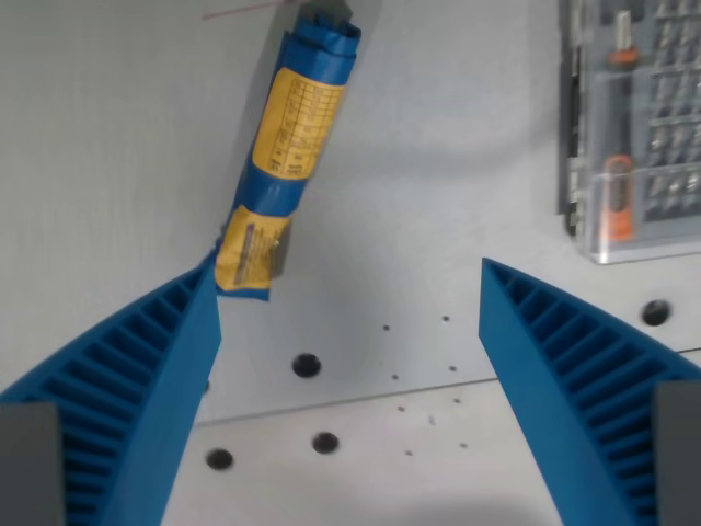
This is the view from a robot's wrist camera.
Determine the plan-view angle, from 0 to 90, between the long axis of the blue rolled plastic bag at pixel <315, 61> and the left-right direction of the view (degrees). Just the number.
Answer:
70
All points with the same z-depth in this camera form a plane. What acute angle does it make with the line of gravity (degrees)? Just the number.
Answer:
64
